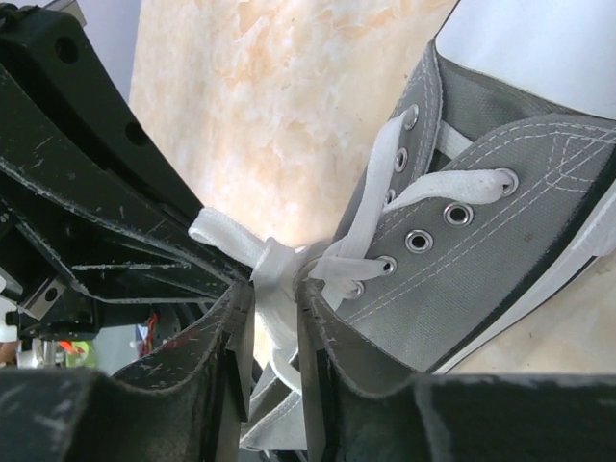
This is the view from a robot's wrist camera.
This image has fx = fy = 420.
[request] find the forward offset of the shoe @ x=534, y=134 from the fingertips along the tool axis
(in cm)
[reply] 1.8 cm
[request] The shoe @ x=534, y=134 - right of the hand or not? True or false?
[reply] True
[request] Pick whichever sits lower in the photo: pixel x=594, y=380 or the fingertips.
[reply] Pixel x=594, y=380
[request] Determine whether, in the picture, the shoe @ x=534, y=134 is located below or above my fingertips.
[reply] Above
